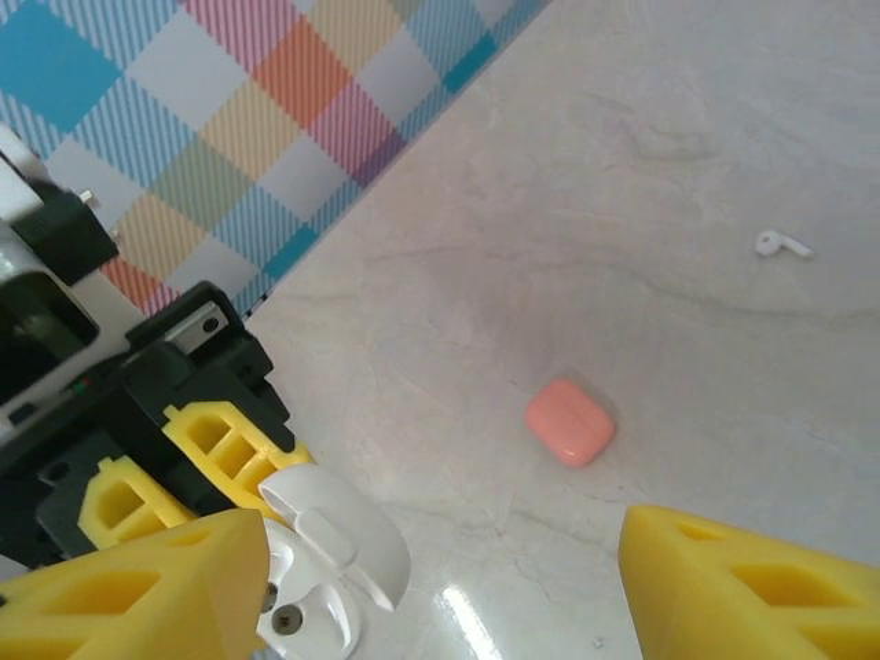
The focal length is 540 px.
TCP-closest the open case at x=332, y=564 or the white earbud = open case
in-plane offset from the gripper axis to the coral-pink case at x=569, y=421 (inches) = 3 right, then 5 down
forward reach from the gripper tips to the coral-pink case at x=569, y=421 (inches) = 9
